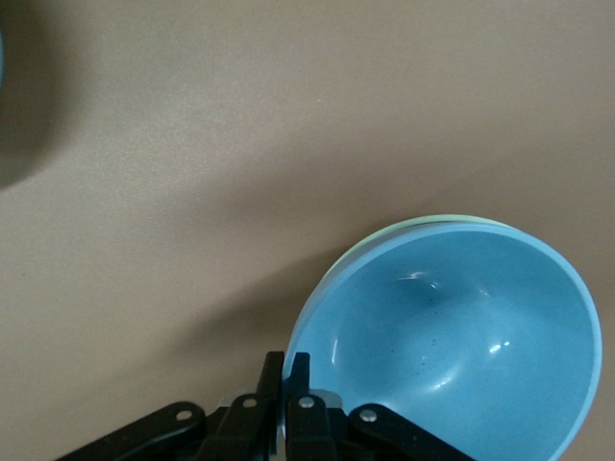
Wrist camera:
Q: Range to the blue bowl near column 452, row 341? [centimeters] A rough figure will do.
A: approx. 18 centimeters
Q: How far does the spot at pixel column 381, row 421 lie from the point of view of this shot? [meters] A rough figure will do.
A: approx. 0.11 meters
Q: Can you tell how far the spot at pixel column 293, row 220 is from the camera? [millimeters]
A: approx. 210 millimeters
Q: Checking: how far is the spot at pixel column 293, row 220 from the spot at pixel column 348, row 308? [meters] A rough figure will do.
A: approx. 0.06 meters
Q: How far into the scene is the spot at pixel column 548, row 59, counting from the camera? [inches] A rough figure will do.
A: approx. 8 inches
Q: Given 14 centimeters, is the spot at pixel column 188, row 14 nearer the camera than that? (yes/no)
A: no
